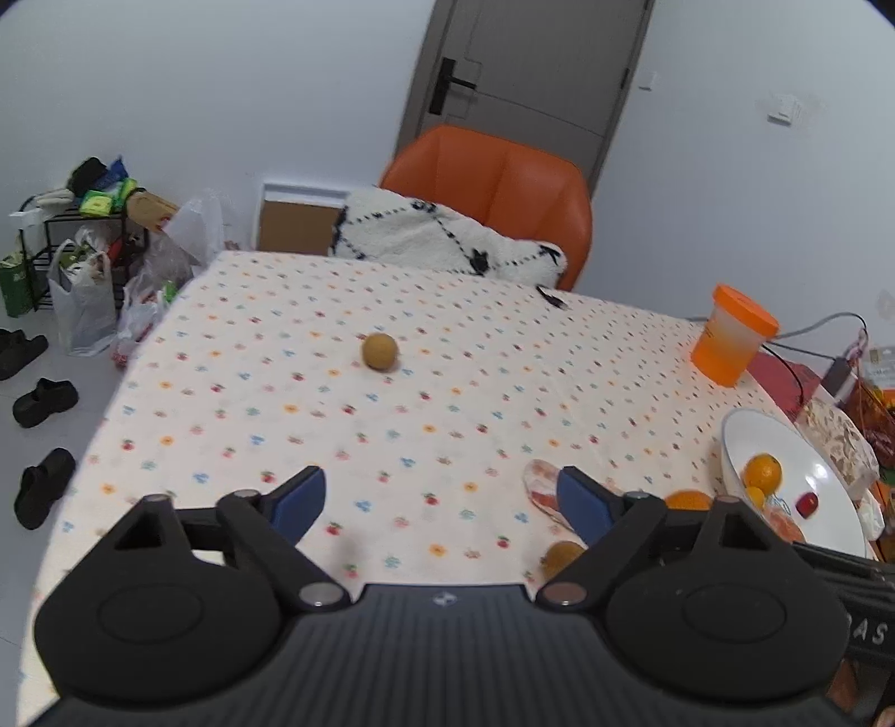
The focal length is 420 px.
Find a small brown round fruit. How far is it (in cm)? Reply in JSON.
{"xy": [381, 352], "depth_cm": 29.4}
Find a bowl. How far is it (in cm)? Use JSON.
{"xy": [739, 430], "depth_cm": 31.1}
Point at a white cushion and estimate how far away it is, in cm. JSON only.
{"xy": [448, 235], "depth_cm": 79.2}
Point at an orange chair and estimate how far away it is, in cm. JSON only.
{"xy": [493, 184], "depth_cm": 87.8}
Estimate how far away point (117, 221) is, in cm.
114.9
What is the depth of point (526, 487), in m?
0.244
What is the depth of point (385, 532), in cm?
19.8
